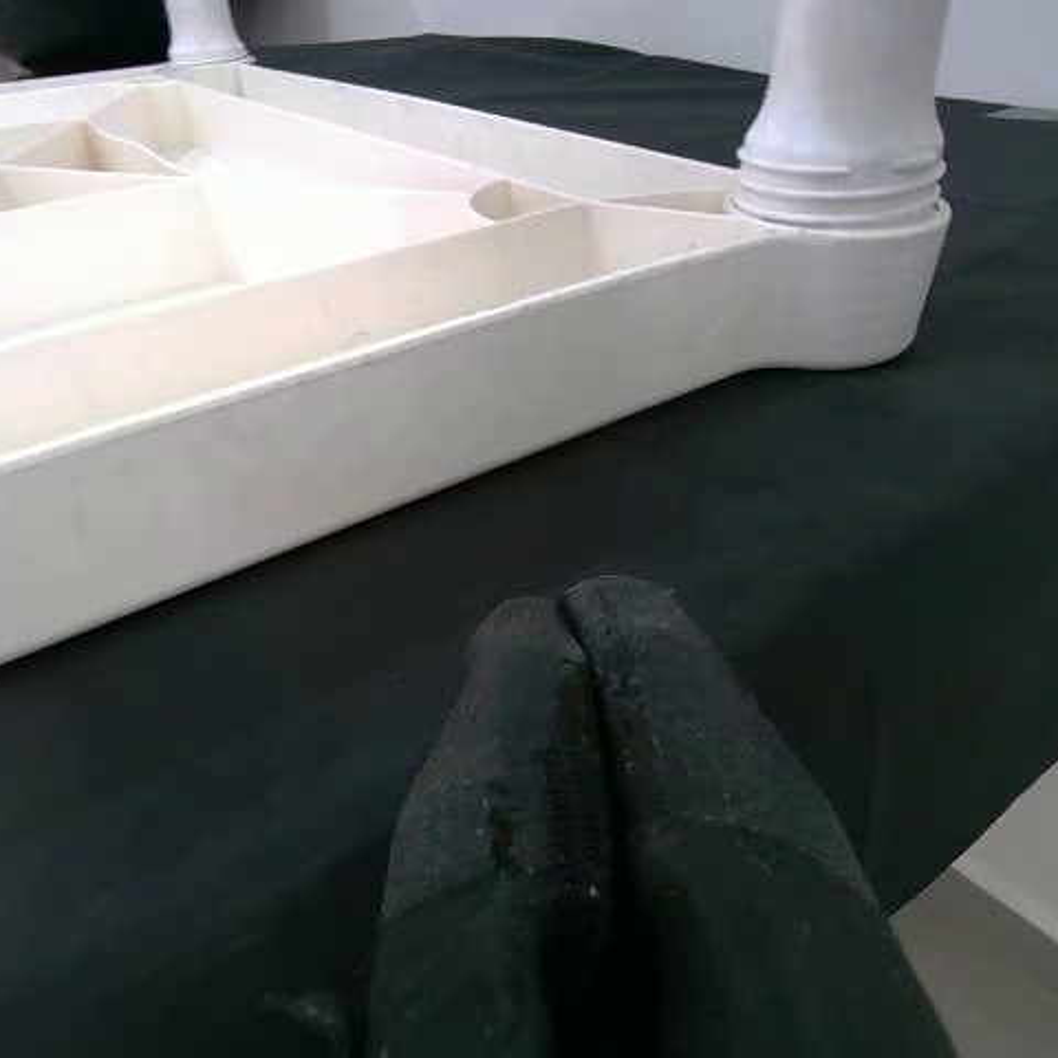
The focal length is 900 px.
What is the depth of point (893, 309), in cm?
21.6
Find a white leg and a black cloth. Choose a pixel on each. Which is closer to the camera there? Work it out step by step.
White leg: pixel (843, 153), depth ≈ 20.3 cm
Black cloth: pixel (111, 847), depth ≈ 11.4 cm
Comparison: 11.4 < 20.3
Closer: black cloth
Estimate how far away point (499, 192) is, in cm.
27.1
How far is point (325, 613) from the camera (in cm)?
14.6
